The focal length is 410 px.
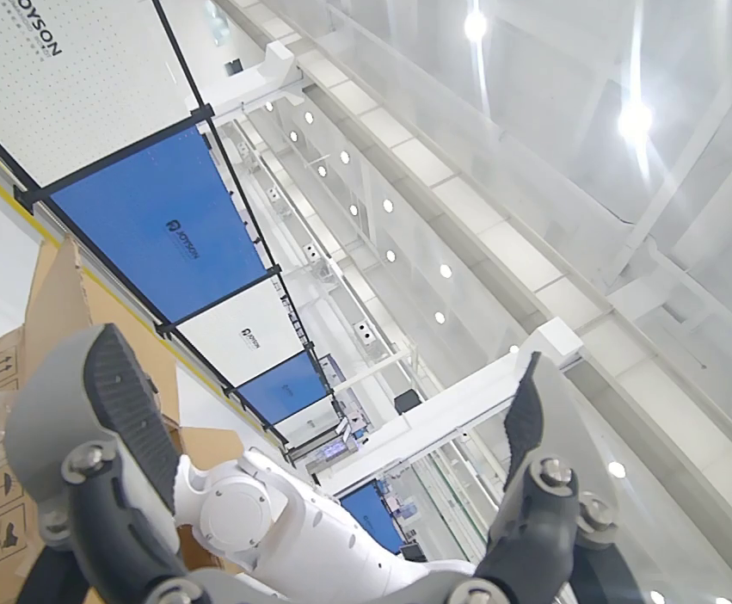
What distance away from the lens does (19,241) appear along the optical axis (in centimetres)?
192.2

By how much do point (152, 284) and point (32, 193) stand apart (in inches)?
40.97

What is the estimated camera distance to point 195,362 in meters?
3.969

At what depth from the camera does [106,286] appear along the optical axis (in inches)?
108.46

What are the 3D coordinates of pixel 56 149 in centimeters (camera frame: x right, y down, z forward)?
(-167.5, -83.8, 210.1)

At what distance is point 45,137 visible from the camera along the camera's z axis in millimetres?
2029

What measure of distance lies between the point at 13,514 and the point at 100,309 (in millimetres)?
288

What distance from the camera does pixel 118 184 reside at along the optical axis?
2416mm

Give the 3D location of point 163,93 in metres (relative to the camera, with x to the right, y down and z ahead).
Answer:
(-1.108, -1.150, 2.221)

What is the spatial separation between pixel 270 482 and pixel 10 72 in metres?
2.419

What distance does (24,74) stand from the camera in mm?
1814

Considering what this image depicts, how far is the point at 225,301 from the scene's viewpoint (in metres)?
3.609

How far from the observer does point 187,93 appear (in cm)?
232.3

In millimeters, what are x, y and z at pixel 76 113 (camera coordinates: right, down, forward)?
(-1507, -993, 2041)

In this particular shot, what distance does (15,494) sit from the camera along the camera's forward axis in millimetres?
252
